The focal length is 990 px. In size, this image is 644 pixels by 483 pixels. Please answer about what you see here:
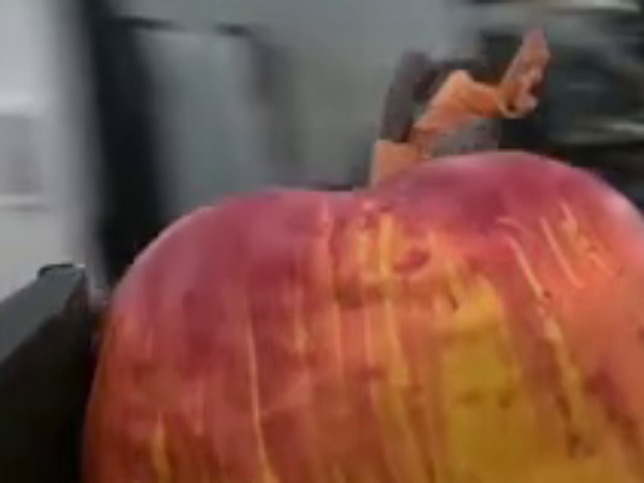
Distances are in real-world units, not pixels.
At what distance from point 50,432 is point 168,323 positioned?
16mm

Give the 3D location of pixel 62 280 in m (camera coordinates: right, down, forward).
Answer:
(-0.026, 0.004, 0.100)

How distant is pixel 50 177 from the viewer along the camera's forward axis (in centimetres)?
457.9

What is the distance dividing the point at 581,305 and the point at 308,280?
0.079ft

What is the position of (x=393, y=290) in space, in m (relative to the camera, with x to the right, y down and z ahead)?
(0.006, 0.004, 0.086)

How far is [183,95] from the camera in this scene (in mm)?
4311

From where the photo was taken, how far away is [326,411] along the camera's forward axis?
0.08 m

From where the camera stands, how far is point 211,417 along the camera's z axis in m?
0.09

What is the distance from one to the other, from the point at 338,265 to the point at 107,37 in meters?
0.60

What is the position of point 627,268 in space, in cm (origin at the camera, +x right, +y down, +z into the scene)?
(2.8, 0.2, 9.2)

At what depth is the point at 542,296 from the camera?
87 millimetres

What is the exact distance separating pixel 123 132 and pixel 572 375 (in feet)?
1.99

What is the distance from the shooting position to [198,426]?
0.09 metres

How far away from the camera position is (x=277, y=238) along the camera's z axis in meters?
0.09

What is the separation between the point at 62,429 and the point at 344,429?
3.1cm

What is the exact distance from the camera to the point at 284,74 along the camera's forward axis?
4.36 metres

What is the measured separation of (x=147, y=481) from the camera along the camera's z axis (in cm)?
8.7
